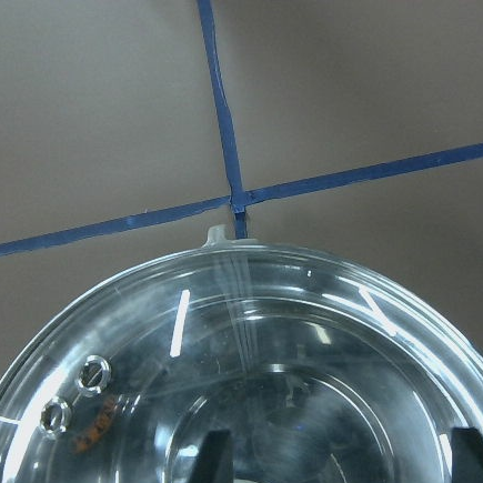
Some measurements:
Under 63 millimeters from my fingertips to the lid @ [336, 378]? No.
